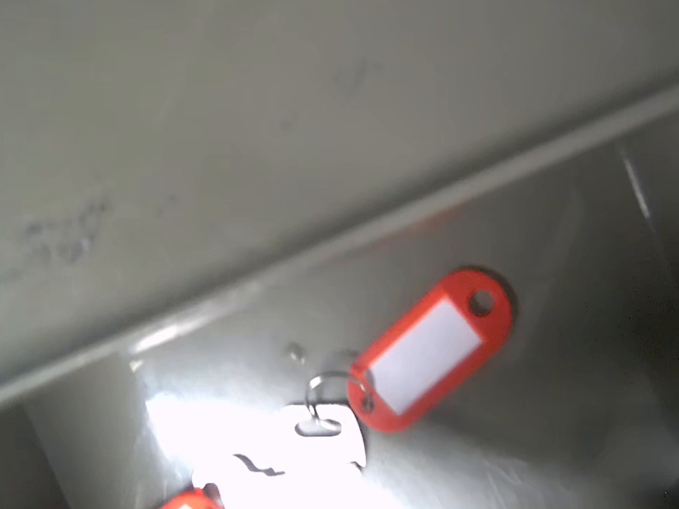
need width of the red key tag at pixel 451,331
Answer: Around 2.2 cm across.
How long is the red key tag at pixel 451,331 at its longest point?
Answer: It's about 4.9 cm long.
